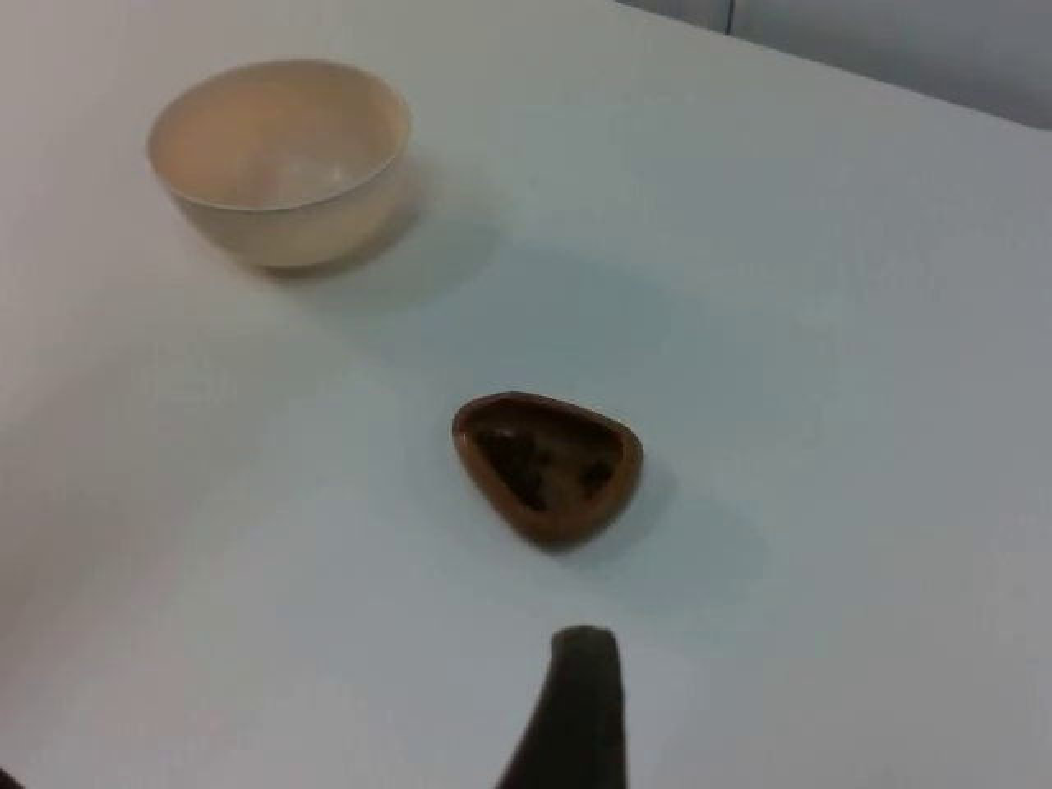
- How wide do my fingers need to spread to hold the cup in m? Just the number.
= 0.087
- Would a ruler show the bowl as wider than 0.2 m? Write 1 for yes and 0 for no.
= 0
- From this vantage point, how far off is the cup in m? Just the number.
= 0.479
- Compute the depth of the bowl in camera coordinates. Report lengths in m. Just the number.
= 0.626
